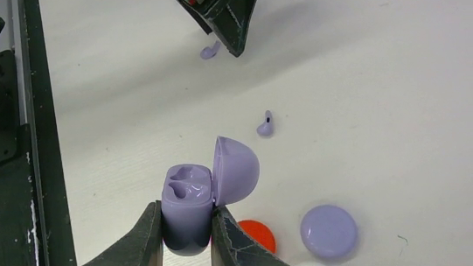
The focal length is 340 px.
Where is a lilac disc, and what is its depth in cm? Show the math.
Location: (328, 227)
Endpoints: (301, 231), (357, 231)
Span in the image = 357 - 301 = 56 px
Physical span ≈ 4.8 cm
Depth = focal length × physical span / span in the image = 340 × 4.8 / 56 = 29.1 cm
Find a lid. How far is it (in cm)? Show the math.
Location: (237, 164)
Endpoints: (236, 141), (236, 201)
Span in the image = 201 - 141 = 60 px
Physical span ≈ 2.4 cm
Depth = focal length × physical span / span in the image = 340 × 2.4 / 60 = 13.6 cm
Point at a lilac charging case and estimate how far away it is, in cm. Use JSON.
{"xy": [194, 190], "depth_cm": 13.4}
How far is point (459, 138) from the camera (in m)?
0.33
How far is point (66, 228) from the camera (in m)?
0.38
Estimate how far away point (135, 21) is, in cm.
49.8
